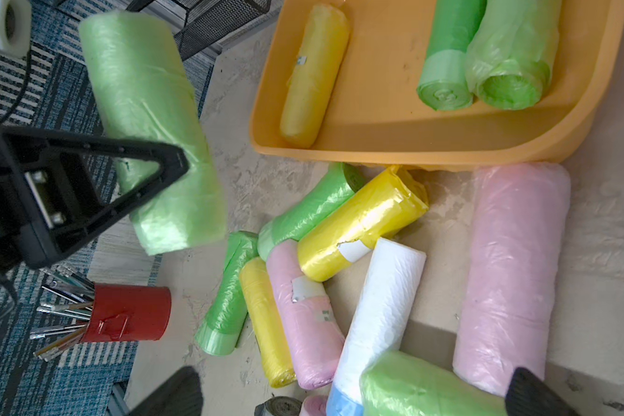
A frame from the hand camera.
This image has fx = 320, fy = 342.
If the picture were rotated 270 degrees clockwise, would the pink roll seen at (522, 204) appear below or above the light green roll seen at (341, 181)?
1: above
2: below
1: above
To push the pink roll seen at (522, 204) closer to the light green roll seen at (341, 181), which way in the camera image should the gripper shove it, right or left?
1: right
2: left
2: left
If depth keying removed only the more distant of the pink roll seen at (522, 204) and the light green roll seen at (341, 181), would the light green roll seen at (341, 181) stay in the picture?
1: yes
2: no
2: no
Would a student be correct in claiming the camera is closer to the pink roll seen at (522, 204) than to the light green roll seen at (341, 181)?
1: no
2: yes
2: yes
